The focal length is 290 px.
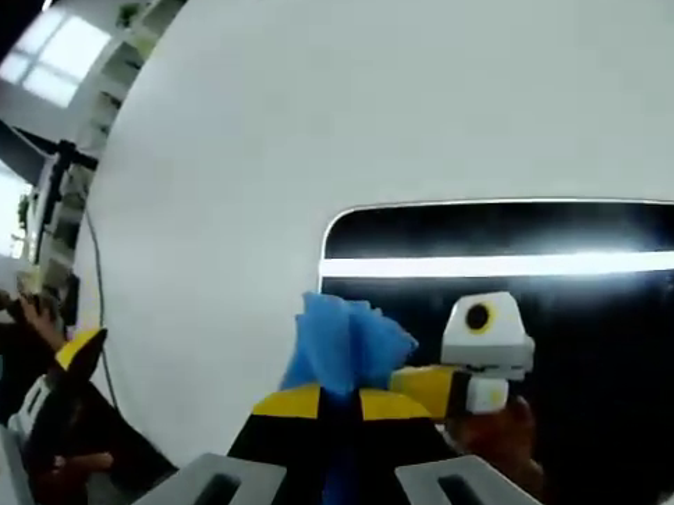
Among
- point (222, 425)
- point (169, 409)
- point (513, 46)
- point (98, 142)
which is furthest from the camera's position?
point (98, 142)

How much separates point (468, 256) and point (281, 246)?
0.109 metres

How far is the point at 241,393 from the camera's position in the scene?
0.557 feet

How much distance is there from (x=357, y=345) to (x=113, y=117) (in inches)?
203.45

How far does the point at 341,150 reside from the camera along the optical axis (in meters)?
0.174

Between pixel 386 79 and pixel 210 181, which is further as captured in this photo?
pixel 210 181

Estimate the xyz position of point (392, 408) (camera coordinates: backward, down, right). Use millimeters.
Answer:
(-88, 52, 19)

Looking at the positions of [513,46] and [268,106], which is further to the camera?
[268,106]

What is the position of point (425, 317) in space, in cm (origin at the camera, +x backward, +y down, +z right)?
(-12.7, 3.0, 4.0)

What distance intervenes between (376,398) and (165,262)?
233mm

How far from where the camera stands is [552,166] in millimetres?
115

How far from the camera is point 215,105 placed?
0.870ft

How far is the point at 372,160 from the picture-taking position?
163mm

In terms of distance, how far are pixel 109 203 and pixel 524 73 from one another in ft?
1.818

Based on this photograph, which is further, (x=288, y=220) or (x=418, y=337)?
(x=288, y=220)

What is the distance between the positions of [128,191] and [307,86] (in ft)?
1.002

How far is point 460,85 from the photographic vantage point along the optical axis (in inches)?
5.76

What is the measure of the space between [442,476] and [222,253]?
19.4cm

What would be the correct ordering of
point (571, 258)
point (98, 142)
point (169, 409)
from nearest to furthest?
point (571, 258) → point (169, 409) → point (98, 142)

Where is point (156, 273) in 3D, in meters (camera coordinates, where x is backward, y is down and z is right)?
(-0.245, 0.020, -0.174)

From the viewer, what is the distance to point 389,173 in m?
0.156

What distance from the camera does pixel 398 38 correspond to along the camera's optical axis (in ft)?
0.573

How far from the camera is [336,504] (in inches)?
3.37
